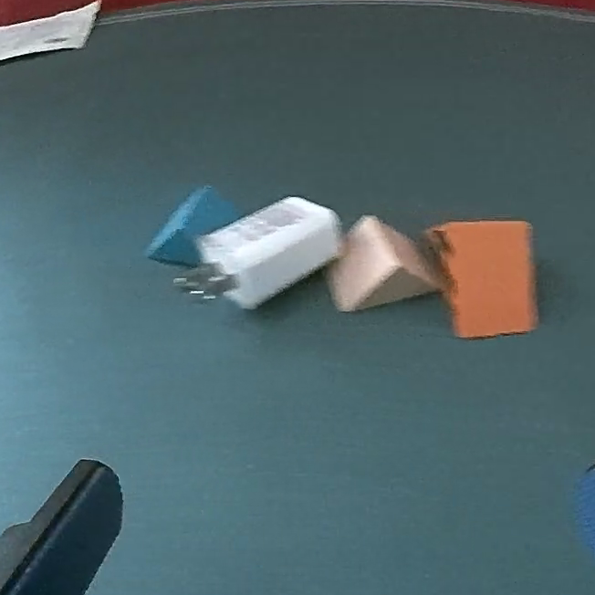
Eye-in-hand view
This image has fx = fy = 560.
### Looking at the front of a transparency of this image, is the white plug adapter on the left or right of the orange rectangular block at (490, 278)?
left

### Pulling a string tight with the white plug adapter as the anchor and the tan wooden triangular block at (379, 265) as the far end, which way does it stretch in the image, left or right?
right

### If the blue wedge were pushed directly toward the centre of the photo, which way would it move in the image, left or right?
right

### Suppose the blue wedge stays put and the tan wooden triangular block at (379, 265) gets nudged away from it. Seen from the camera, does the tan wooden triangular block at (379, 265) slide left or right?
right

